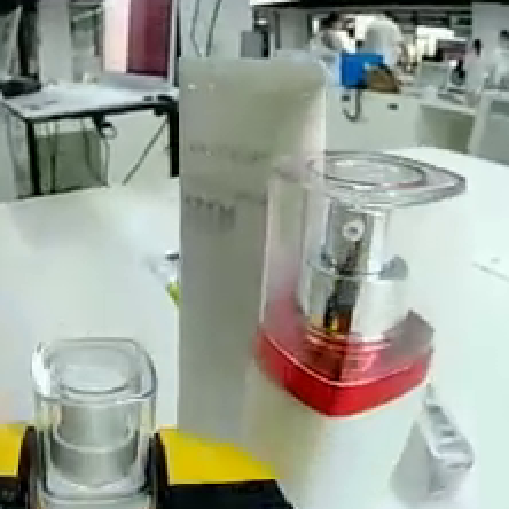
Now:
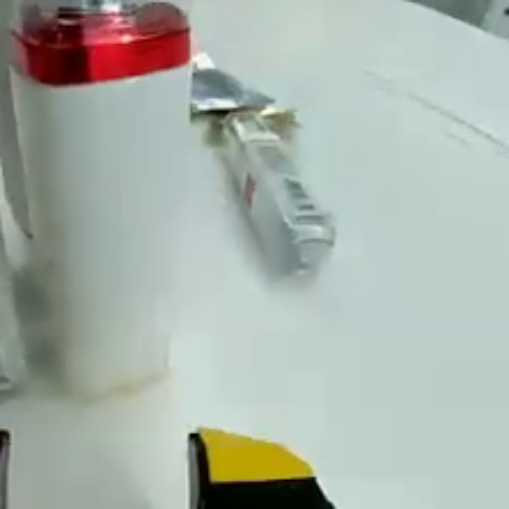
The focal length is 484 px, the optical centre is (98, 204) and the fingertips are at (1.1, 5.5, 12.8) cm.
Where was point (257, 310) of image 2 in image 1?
out of view
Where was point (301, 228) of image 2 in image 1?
[444, 455]
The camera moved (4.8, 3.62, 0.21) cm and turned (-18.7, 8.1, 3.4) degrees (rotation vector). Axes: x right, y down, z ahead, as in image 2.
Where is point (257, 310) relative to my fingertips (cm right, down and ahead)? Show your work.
Match in image 1: out of view, so can't triangulate
Estimated depth ≈ 20.1 cm
Right of the camera ≈ 7.0 cm
Down from the camera ≈ 4.6 cm
From the fingertips = (right, down, depth) - fingertips = (7.0, 4.6, 20.1) - (1.1, 5.5, 12.8) = (5.9, -0.9, 7.3) cm
If I closed now, would that point be between the fingertips? no
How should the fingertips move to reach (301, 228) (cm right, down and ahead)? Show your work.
Match in image 1: (444, 455)
Lens distortion: too large to triangulate
Estimated depth ≈ 20.1 cm
Right of the camera ≈ 9.0 cm
Down from the camera ≈ 1.0 cm
From the fingertips = (right, down, depth) - fingertips = (9.0, 1.0, 20.1) - (1.1, 5.5, 12.8) = (7.9, -4.5, 7.3) cm
If I closed now, would that point be between the fingertips? no
